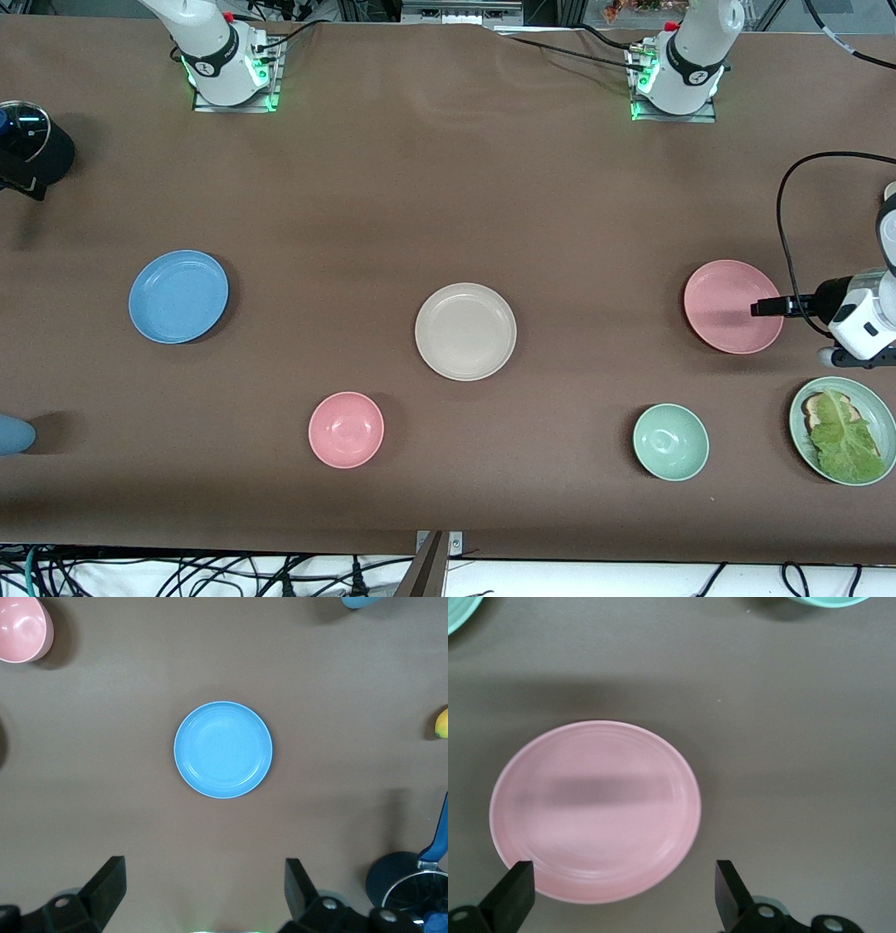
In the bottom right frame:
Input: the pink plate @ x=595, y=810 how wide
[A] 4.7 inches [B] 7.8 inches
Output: B
